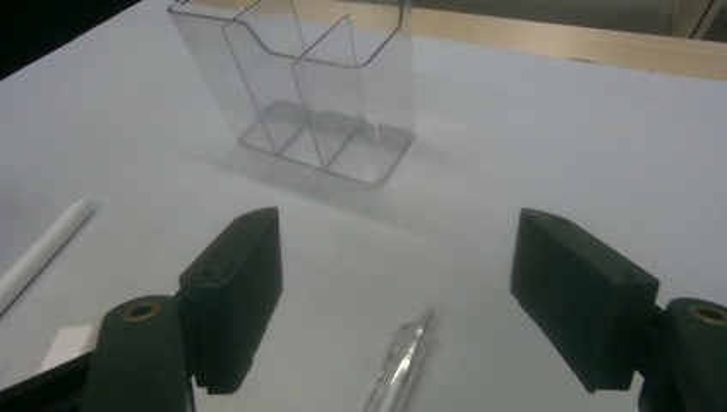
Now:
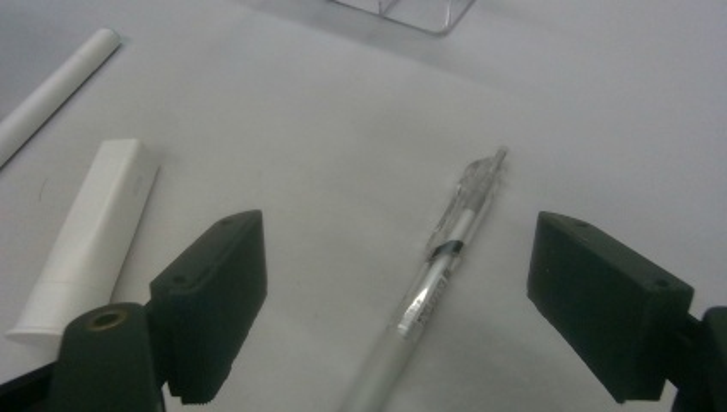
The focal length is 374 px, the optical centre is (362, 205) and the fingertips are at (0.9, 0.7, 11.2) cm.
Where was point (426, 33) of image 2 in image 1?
[363, 184]
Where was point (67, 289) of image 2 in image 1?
out of view
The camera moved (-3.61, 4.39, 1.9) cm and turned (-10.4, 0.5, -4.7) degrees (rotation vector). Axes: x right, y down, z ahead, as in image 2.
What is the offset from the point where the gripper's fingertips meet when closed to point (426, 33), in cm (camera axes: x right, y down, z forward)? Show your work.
Match in image 1: (363, 184)
Lens distortion: small
Corrected for the turn = (363, 184) rotated by (10.4, -0.5, 4.7) degrees = (364, 115)
Shift in y = 115 − 33 = 82 px
Pixels from centre = 115 − 205 = -90 px
Depth = (focal length × move down − pixels from centre × move ahead) ÷ shift = (374 × 4.39 − (-90) × 1.9) ÷ 82 = (1641.86 − (-171)) ÷ 82 = 1812.86 ÷ 82 = 22.1 cm
Right of the camera = (x − centre x) × depth ÷ focal length = (426 − 362) × 22.1 ÷ 374 = 3.8 cm
Down from the camera = (y − centre y) × depth ÷ focal length = (33 − 205) × 22.1 ÷ 374 = -10.2 cm
Offset = (right, down, depth) − fingertips = (3.8, -10.2, 22.1) − (0.9, 0.7, 11.2) = (2.9, -10.9, 10.9) cm
Would the fingertips close on that exact spot? no
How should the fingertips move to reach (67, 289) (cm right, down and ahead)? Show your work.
Match in image 1: out of view, so can't triangulate
Depth by eye ≈ 13.2 cm
Right of the camera = (x − centre x) × depth ÷ focal length = (67 − 362) × 13.2 ÷ 374 = -10.4 cm
Down from the camera = (y − centre y) × depth ÷ focal length = (289 − 205) × 13.2 ÷ 374 = 3.0 cm
Offset = (right, down, depth) − fingertips = (-10.4, 3.0, 13.2) − (0.9, 0.7, 11.2) = (-11.3, 2.3, 2.0) cm
Would the fingertips close on that exact spot? no
